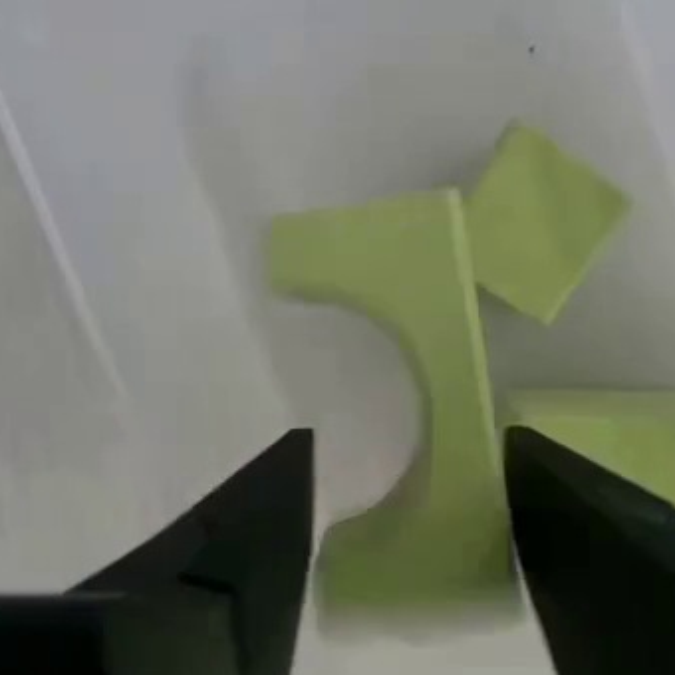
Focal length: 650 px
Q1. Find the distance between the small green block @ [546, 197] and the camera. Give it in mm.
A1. 131 millimetres

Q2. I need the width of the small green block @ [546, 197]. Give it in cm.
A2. 2.9 centimetres

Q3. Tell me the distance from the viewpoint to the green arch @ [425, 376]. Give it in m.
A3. 0.090 metres

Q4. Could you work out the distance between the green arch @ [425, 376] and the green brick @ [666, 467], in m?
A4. 0.074 metres

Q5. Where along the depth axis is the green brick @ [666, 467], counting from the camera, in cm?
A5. 13.6 centimetres

